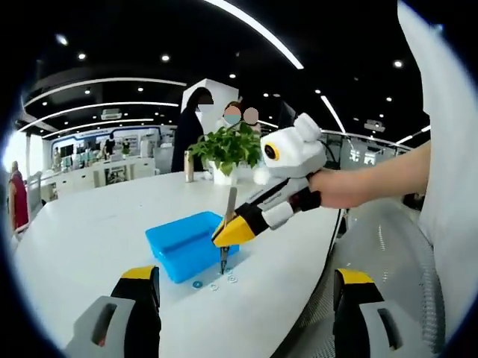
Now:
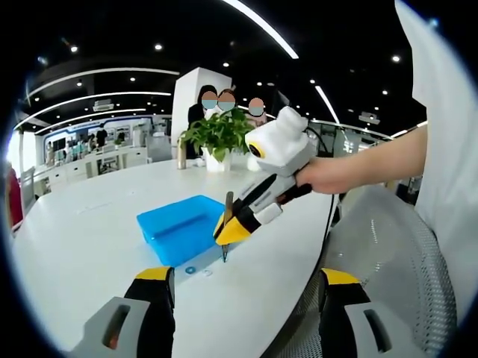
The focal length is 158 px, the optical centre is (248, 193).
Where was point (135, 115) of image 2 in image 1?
[143, 125]
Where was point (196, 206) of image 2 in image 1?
[203, 222]
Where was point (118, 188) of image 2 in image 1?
[126, 199]
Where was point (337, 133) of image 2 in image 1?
[343, 142]
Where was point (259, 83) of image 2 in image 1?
[265, 95]
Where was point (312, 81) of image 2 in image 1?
[317, 91]
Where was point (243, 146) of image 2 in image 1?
[249, 160]
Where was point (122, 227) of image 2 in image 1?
[130, 240]
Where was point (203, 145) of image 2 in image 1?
[210, 158]
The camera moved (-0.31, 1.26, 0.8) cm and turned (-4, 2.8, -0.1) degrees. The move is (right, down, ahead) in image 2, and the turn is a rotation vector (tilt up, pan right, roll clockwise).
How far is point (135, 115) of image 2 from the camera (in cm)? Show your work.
Same point in image 1: (143, 125)
Lens distortion: too large to triangulate
Depth ≈ 359.4 cm
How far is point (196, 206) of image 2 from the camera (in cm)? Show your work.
Same point in image 1: (203, 222)
Lens distortion: small
Without the rotation = (203, 222) rotated by (4, -2.8, 0.1) degrees = (195, 211)
Shift in y = 211 - 206 = 5 px, too small to triangulate
Depth ≈ 35.4 cm
